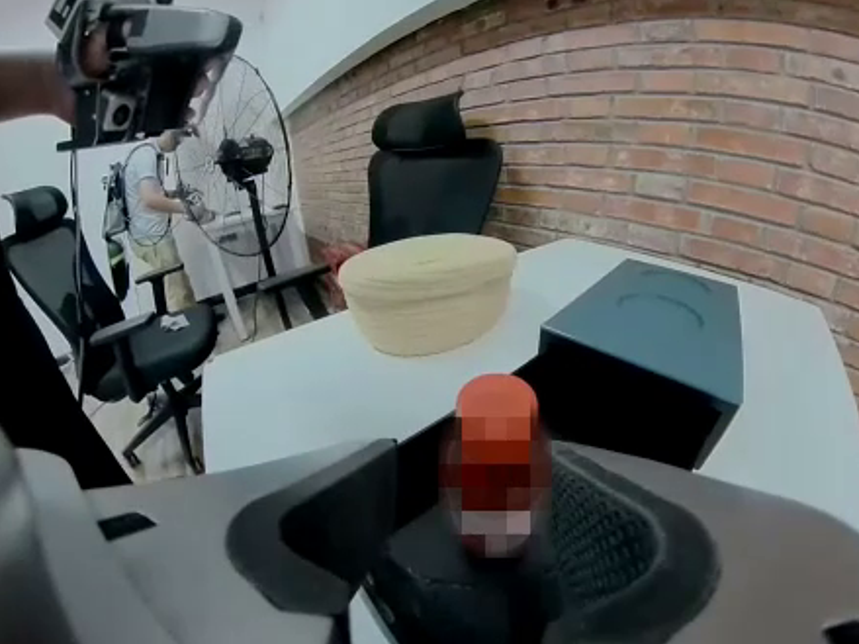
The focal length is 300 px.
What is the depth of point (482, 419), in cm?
10.5
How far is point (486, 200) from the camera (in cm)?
78.9
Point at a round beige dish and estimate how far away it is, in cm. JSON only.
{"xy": [423, 294], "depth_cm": 28.7}
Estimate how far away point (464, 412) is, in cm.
11.2
